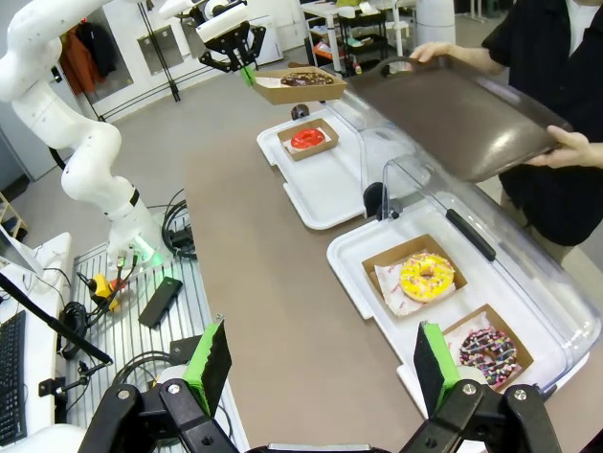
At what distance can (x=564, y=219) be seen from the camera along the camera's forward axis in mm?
576

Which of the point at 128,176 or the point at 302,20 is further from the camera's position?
the point at 302,20

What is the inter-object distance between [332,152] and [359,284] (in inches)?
16.44

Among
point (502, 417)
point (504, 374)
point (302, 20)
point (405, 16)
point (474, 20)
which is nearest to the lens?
point (502, 417)

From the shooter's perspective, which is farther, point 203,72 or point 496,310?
point 203,72

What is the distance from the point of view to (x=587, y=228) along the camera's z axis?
56.3 centimetres

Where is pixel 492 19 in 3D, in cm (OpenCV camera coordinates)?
(331.4, -364.0, 464.4)

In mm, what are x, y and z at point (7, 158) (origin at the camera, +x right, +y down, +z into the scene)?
(-3785, -909, 3245)

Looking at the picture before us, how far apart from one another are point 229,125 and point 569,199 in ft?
9.67

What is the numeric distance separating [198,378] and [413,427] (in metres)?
0.46

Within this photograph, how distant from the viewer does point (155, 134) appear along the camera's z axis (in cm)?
337.0

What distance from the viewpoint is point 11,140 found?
122.89 inches

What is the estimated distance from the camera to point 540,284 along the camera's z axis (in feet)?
1.18

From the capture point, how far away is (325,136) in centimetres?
92.4

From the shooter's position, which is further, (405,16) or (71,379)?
(405,16)

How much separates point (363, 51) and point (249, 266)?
9.722 ft

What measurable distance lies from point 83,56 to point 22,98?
3.67m

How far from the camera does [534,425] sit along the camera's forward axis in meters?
0.07

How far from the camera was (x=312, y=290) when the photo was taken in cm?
63.0

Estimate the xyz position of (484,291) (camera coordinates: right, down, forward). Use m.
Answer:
(0.321, 0.112, 0.542)

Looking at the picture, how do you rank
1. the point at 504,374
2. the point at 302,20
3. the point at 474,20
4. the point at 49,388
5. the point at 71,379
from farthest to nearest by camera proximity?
the point at 474,20
the point at 302,20
the point at 71,379
the point at 49,388
the point at 504,374

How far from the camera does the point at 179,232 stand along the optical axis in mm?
996

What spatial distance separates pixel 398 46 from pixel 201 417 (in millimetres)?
3695
